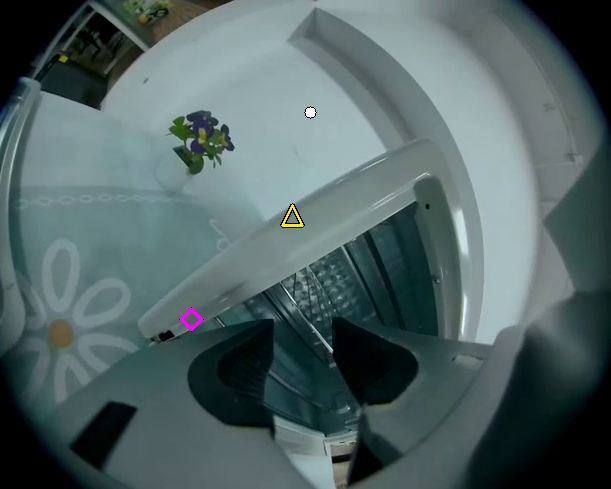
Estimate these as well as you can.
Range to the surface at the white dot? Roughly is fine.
15 inches
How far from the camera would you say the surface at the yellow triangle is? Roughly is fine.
2 inches
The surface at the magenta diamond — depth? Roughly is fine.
3 inches
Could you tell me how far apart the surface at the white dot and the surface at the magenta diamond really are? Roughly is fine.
23 inches
